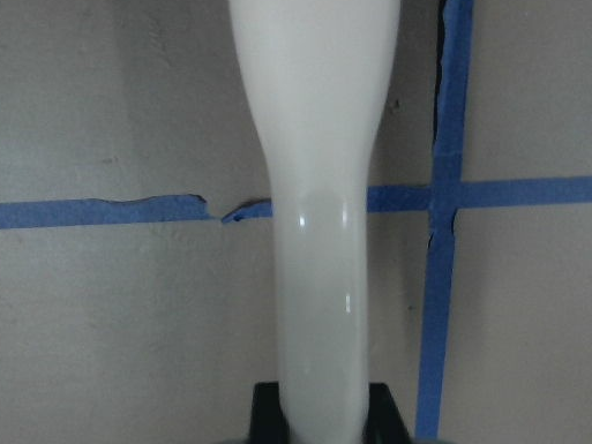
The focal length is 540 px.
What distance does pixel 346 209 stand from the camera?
4.96 inches

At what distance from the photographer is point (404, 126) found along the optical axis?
0.590ft

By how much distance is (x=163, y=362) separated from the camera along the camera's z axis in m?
0.217

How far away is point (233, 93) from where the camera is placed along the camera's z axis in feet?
0.573

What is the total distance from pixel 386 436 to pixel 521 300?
0.346 feet

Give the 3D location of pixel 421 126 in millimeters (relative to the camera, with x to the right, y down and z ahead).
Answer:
(42, -32, 180)

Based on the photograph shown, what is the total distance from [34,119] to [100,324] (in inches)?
3.24

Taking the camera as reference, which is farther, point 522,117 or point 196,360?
point 196,360

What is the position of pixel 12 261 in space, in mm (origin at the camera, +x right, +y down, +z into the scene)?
(-106, 15, 197)

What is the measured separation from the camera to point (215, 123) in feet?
0.585

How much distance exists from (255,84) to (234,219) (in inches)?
2.89

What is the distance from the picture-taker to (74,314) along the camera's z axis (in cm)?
20.7

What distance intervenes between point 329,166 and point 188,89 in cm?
7.3

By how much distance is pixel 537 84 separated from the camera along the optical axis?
0.576ft

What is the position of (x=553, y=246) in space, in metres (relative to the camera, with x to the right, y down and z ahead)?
(0.094, 0.009, 0.199)

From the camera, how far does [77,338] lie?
0.693 feet

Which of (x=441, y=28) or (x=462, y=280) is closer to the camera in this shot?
(x=441, y=28)

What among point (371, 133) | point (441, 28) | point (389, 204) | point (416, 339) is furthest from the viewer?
point (416, 339)

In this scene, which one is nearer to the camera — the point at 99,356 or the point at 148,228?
the point at 148,228

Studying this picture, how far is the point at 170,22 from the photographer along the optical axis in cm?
16.5

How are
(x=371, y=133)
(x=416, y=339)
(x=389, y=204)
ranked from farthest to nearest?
(x=416, y=339), (x=389, y=204), (x=371, y=133)

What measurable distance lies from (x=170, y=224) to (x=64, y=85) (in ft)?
0.190

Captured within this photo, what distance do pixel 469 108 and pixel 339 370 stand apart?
0.324 feet
